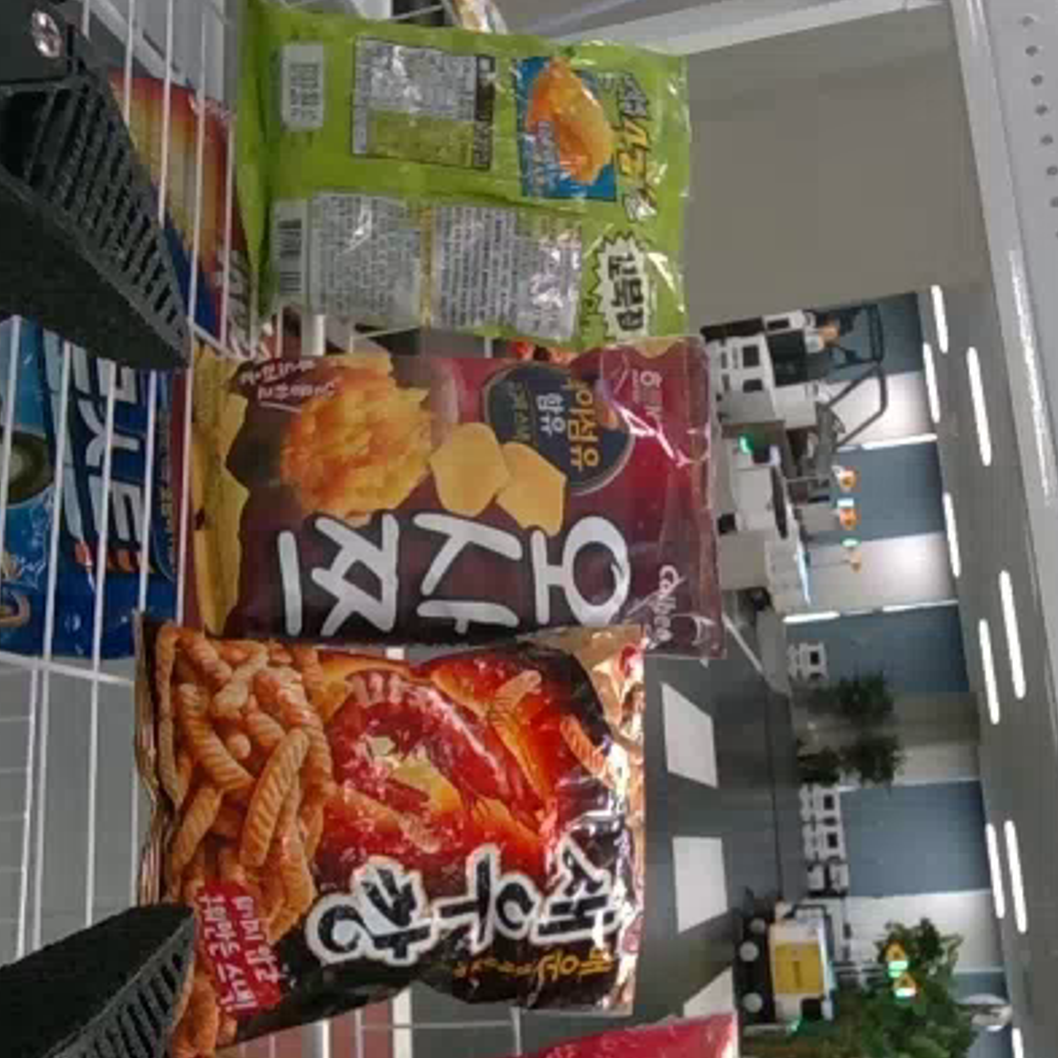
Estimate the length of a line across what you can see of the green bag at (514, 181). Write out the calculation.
True span ≈ 21.7 cm
Opposite edges: (240, 153), (685, 199)
Apparent span = sqrt((685 - 240)^2 + (199 - 153)^2) = 447 px
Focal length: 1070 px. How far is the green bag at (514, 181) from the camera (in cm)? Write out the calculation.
Depth = focal length * true span / apparent span = 1070 * 21.7 / 447 = 51.9 cm
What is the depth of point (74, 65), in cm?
11.4
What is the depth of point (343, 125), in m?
0.48
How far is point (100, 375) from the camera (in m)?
0.47
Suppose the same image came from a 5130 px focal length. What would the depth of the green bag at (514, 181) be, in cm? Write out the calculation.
Depth = focal length * true span / apparent span = 5130 * 21.7 / 447 = 249.0 cm
